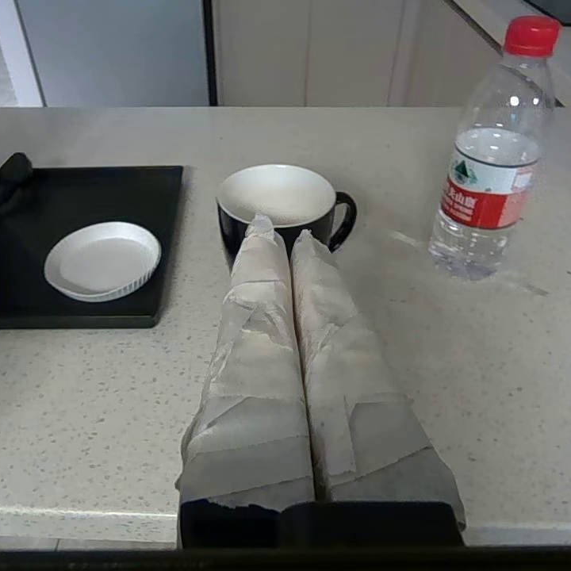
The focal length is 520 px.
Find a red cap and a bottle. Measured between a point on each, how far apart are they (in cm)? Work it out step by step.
Red cap: at (532, 32), depth: about 32.2 cm
Bottle: at (511, 104), depth: about 35.1 cm
Difference across the image: about 3.5 cm
Depth difference = 35.1 - 32.2 = 2.9 cm
Distance = sqrt(difference across the image^2 + depth difference^2) = sqrt(3.5^2 + 2.9^2) = 4.5 cm
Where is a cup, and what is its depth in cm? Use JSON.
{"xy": [278, 191], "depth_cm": 42.4}
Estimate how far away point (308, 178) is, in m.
0.417
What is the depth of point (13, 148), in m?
0.633
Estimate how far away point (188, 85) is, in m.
1.844
